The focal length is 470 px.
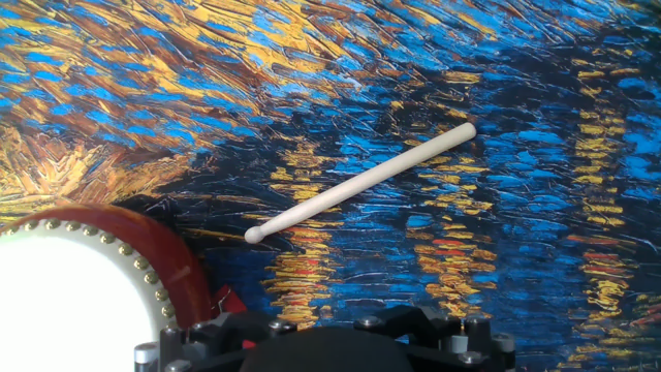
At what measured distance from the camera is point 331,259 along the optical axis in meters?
0.420

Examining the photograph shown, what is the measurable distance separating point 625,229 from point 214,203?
37.2 cm

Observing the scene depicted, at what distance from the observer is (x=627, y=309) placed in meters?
0.425

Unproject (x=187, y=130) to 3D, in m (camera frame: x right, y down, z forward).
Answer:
(-0.131, -0.045, 0.418)

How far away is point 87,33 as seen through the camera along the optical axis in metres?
0.416

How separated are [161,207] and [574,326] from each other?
38.6 cm

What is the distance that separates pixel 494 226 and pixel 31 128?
42.2 cm

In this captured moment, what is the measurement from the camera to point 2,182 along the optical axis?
1.359ft

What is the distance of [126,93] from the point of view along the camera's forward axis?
416 mm

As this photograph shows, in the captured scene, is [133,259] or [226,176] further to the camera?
[226,176]

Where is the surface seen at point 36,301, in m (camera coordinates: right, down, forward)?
(-0.189, 0.076, 0.297)

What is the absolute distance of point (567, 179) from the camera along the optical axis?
424 mm

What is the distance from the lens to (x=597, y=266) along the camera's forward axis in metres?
0.425

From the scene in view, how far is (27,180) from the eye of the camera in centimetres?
41.5

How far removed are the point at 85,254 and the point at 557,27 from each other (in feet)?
1.391

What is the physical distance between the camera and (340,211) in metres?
0.420

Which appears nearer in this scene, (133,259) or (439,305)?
(133,259)

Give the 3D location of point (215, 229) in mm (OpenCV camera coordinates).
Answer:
(-106, 44, 418)

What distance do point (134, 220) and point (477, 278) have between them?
294 mm

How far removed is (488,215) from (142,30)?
0.351 metres
